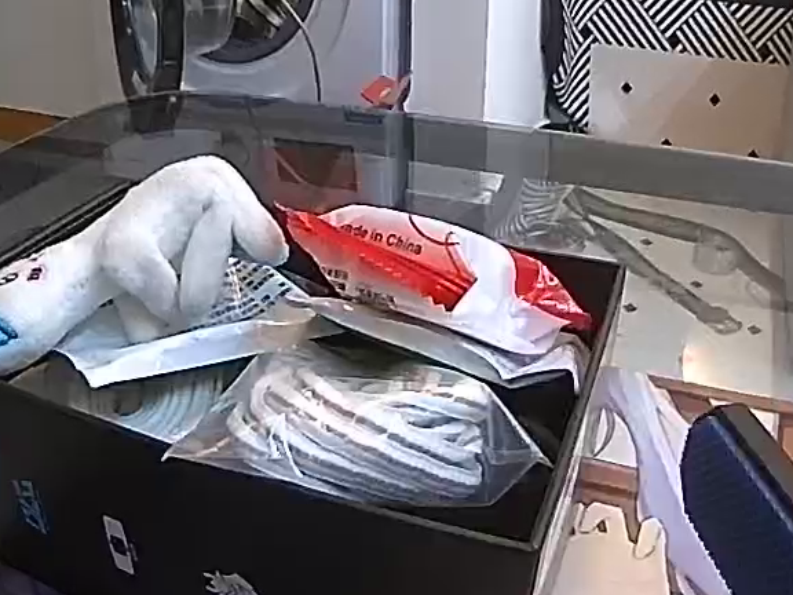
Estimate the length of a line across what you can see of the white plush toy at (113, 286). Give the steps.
True size ~ 3.4 cm
Edges: (79, 231), (147, 339)
Size in pixels = sqrt((147 - 79)**2 + (339 - 231)**2) = 128 px
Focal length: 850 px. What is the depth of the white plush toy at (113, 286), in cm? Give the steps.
Distance from the camera = focal length * true size / size in pixels = 850 * 3.4 / 128 = 22.6 cm
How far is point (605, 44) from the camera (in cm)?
168.8
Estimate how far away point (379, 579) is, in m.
0.152
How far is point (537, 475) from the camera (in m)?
0.161
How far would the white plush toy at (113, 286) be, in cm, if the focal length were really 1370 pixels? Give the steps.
Distance from the camera = focal length * true size / size in pixels = 1370 * 3.4 / 128 = 36.4 cm
